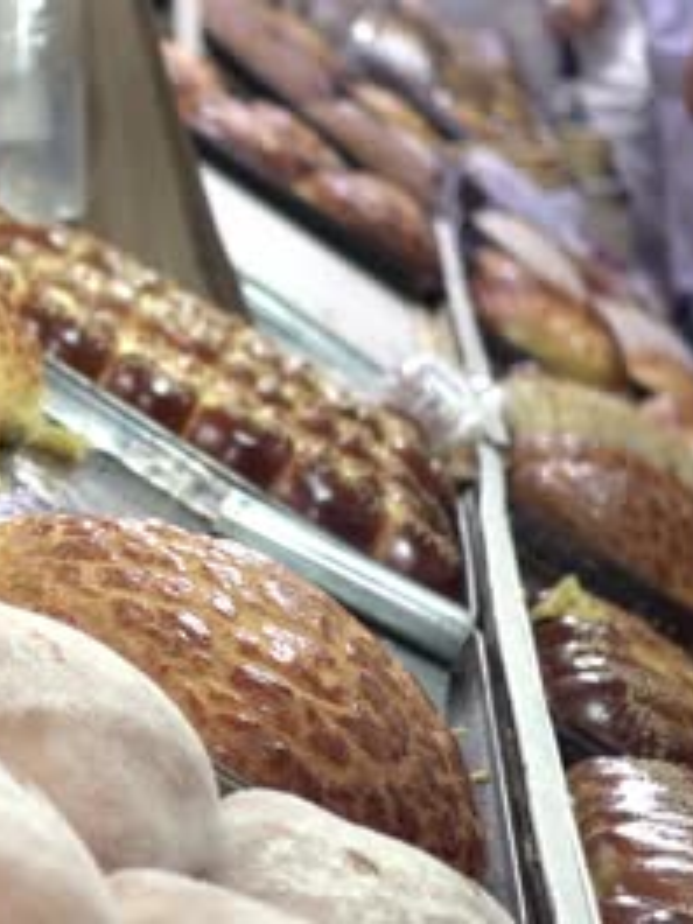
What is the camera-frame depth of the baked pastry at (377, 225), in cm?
464.5
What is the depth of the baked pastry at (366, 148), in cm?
544.9
